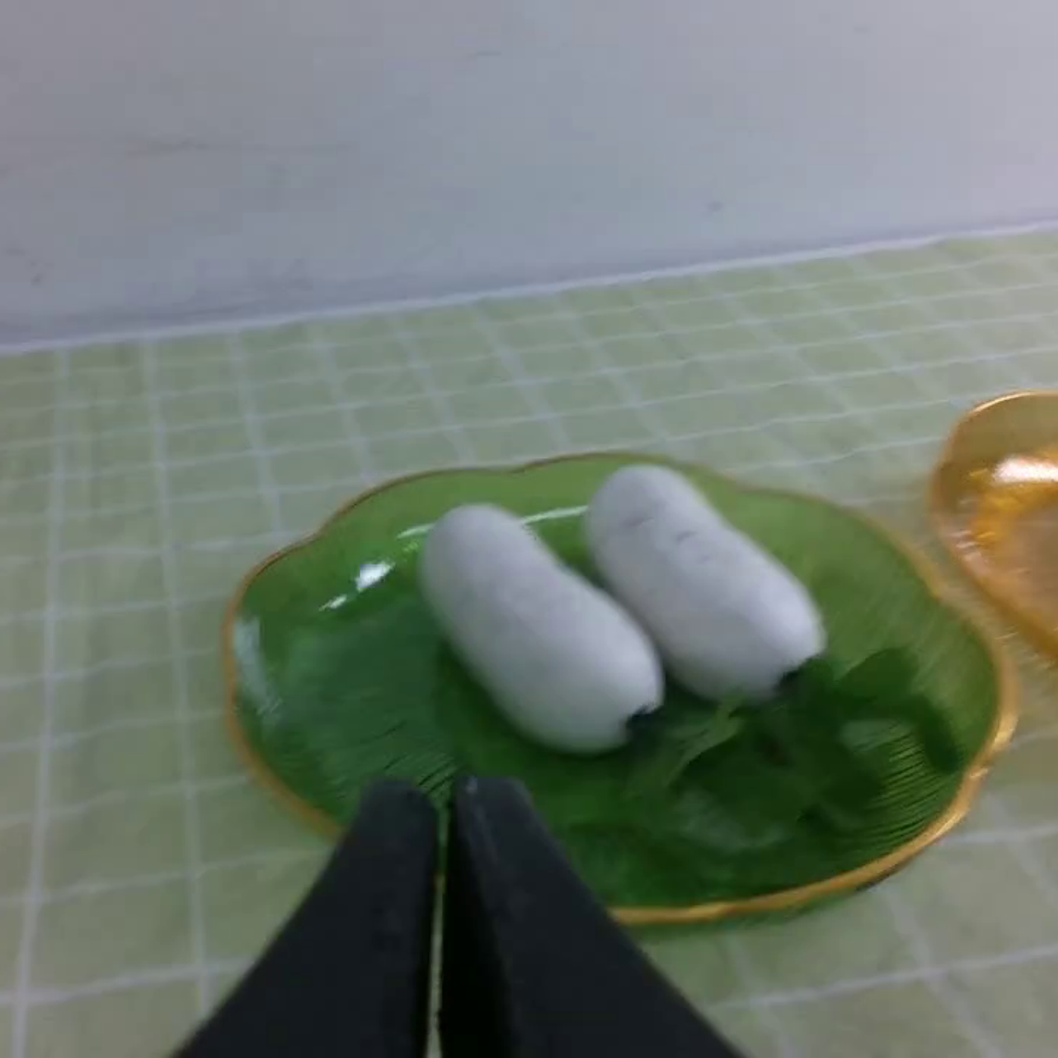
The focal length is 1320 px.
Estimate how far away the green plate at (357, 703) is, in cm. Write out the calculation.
Actual span ≈ 23.9 cm
Opposite edges: (242, 585), (980, 777)
Span in the image = √((980 - 242)² + (777 - 585)²) = 763 px
Depth = focal length × actual span / span in the image = 1320 × 23.9 / 763 = 41.3 cm
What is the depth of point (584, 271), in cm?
82.0
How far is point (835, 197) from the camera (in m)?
0.826
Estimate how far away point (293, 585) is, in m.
0.471
